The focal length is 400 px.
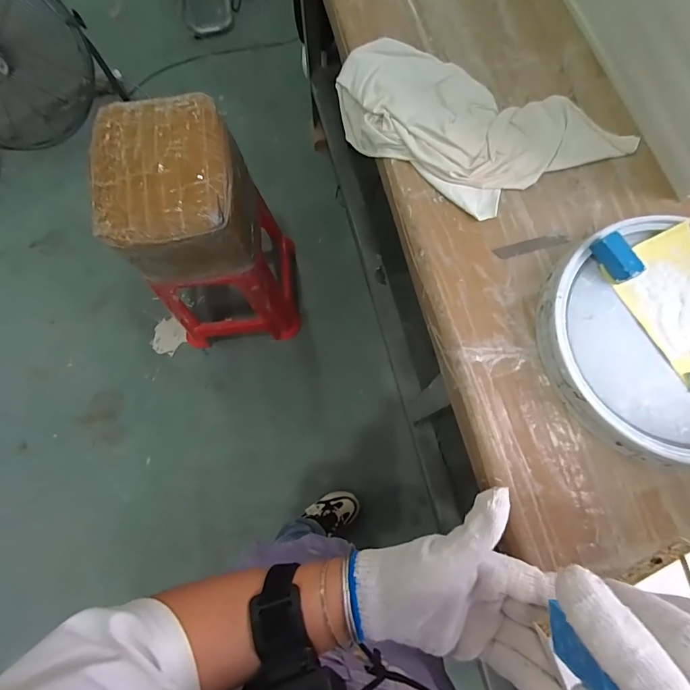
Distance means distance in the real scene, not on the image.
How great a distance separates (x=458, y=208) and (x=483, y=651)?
1.580 ft

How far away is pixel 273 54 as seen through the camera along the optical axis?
1.81 metres

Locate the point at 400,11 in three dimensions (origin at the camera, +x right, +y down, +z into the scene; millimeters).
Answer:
(90, -538, 641)

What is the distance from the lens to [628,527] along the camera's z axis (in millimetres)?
436

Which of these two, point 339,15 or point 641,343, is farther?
point 339,15

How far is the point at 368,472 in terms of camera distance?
1.24 meters

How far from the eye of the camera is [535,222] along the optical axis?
533 millimetres

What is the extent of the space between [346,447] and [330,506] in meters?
0.20

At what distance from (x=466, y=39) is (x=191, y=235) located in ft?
1.92

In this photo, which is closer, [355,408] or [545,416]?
[545,416]

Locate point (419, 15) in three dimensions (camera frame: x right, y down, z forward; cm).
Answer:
(12.0, -53.3, 64.2)

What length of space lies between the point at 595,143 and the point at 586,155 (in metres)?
0.02

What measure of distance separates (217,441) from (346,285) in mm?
690

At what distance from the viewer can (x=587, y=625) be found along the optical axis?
0.584 feet

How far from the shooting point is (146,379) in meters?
1.39

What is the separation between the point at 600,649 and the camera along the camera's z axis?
17.3cm

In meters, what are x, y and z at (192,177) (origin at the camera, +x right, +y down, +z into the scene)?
(-0.310, -0.341, 0.807)

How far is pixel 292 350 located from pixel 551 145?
3.167 feet

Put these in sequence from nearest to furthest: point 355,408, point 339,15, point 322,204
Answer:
point 339,15
point 355,408
point 322,204

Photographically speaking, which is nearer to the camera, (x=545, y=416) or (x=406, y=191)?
(x=545, y=416)

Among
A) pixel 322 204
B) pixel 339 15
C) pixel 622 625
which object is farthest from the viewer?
pixel 322 204

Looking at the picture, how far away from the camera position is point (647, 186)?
546mm

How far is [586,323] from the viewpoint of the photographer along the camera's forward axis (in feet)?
1.56
